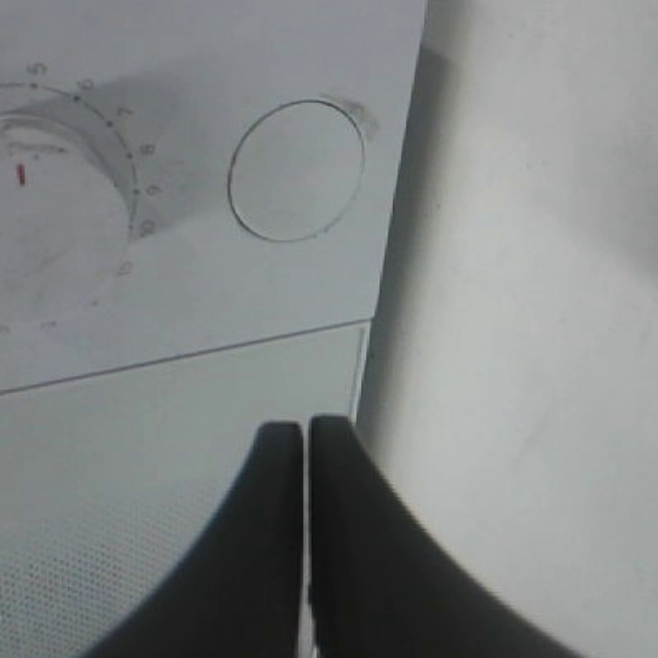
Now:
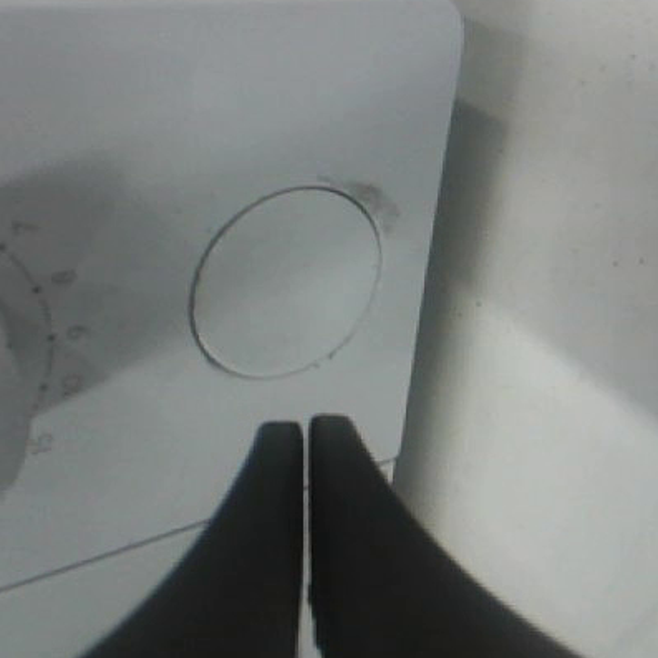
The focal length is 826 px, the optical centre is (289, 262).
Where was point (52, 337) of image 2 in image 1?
[137, 191]
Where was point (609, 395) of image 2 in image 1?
[519, 258]
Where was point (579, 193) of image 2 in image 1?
[506, 115]
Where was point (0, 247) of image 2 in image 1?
[110, 124]
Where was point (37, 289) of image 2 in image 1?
[130, 155]
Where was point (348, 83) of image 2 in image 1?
[345, 28]
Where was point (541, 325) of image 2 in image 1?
[478, 215]
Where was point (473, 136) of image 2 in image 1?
[439, 79]
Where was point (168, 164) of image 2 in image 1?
[220, 76]
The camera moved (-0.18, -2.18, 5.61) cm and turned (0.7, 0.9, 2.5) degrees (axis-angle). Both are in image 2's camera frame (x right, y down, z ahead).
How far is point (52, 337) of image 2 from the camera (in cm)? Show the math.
In image 1: (137, 191)
Lens distortion: small
With the camera's turn undone = (137, 191) rotated by (-0.7, -0.9, -2.5) degrees = (121, 208)
Shift in y = 208 - 337 = -129 px
Pixels from centre = 208 - 262 = -54 px
Depth = (focal length · move down - pixels from centre · move ahead) / shift = (826 · (-2.18) - (-54) · 5.61) / (-129) = (-1800.68 - (-302.94)) / (-129) = -1497.74 / (-129) = 11.6 cm
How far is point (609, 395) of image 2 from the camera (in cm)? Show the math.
In image 1: (519, 258)
Lens distortion: small
With the camera's turn undone = (519, 258) rotated by (-0.7, -0.9, -2.5) degrees = (505, 258)
Shift in y = 258 - 395 = -137 px
Pixels from centre = 258 - 262 = -4 px
Depth = (focal length · move down - pixels from centre · move ahead) / shift = (826 · (-2.18) - (-4) · 5.61) / (-137) = (-1800.68 - (-22.44)) / (-137) = -1778.24 / (-137) = 13.0 cm
